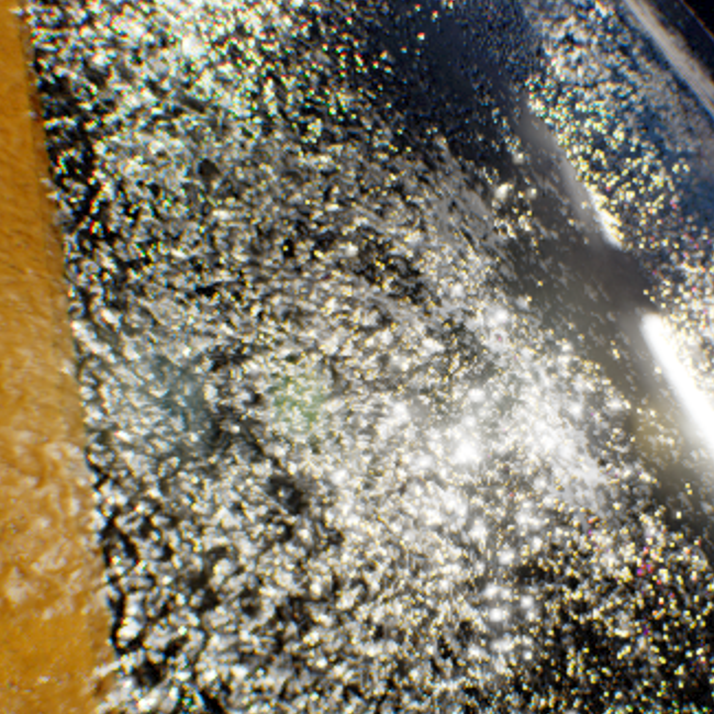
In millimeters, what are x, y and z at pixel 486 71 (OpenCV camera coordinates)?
(494, -1038, 2629)

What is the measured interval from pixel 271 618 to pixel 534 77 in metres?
2.78

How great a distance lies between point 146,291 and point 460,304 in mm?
671

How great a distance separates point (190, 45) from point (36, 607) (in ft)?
3.82

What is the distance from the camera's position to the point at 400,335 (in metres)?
1.29

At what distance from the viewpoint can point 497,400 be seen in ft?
4.37

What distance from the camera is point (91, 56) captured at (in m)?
1.31

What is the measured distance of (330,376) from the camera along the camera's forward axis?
1.12m

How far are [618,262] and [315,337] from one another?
1438 millimetres

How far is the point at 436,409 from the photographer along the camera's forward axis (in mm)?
1210

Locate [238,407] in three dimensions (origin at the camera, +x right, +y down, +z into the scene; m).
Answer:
(-0.15, 0.07, 0.98)

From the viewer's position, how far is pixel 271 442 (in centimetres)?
97

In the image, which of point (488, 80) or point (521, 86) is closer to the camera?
point (488, 80)

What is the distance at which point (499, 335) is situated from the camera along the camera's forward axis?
149cm

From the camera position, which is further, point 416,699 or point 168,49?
point 168,49

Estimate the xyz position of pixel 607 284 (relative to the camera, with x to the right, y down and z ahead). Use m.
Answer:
(0.76, -0.22, 2.05)

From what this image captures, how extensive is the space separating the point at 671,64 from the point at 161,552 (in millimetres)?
7126

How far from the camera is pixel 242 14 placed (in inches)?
68.3

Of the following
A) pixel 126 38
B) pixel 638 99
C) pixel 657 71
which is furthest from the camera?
pixel 657 71

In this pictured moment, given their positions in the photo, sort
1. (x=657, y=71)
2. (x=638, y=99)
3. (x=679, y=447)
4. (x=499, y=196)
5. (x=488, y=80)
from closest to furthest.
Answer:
(x=679, y=447), (x=499, y=196), (x=488, y=80), (x=638, y=99), (x=657, y=71)

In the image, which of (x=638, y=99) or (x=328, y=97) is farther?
(x=638, y=99)

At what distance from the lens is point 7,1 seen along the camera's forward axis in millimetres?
1273

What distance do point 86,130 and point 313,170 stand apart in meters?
0.44
